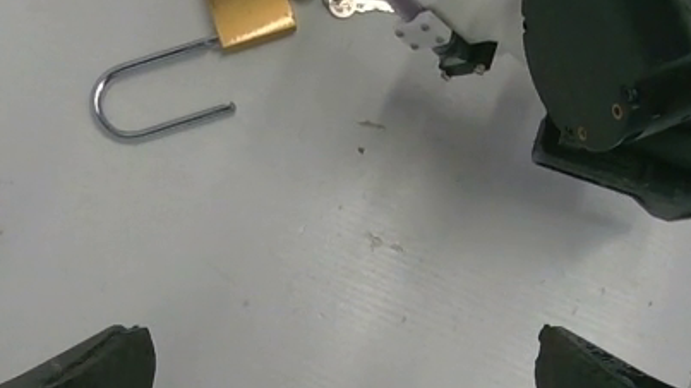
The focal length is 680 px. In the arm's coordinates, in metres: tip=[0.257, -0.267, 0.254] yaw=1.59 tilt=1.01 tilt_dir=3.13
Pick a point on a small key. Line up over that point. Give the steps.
Small key: at (345, 0)
Where the gripper would land: (326, 346)
Gap right in the image ≈ 0.009 m
Gap up in the image ≈ 0.203 m
Image right, in the arm's axes = (cos(yaw), sin(yaw)) = (cos(1.59), sin(1.59)) = (-0.019, 1.000)
Image up, in the arm's axes = (-sin(yaw), cos(yaw)) = (-1.000, -0.019)
Move = gap right · image right + gap up · image up = 0.009 · (-0.019, 1.000) + 0.203 · (-1.000, -0.019) = (-0.203, 0.005) m
New position = tip + move = (0.257, -0.267) + (-0.203, 0.005) = (0.054, -0.262) m
Length of the move = √((-0.203)² + 0.005²) = 0.203 m
Lined up already (within 0.02 m)? 0.203 ≥ 0.02, so no
